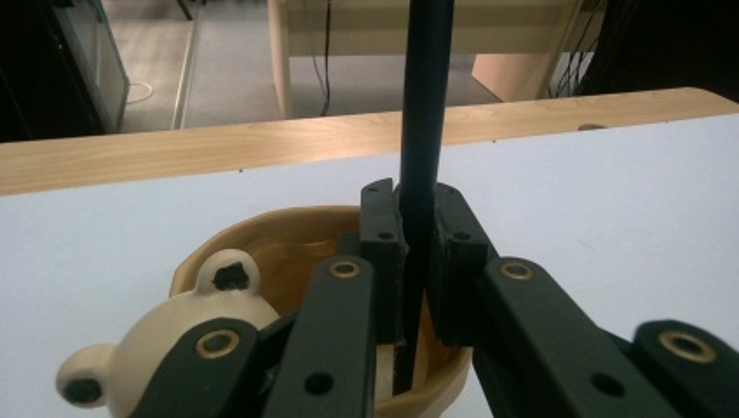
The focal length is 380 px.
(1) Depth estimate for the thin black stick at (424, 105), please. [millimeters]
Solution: It's about 79 mm away.
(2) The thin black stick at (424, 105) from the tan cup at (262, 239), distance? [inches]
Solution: They're about 2.5 in apart.
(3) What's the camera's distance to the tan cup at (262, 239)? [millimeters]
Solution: 113 mm, roughly.
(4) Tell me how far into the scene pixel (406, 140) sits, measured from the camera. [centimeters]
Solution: Roughly 8.3 cm from the viewpoint.
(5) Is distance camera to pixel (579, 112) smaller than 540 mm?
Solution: yes
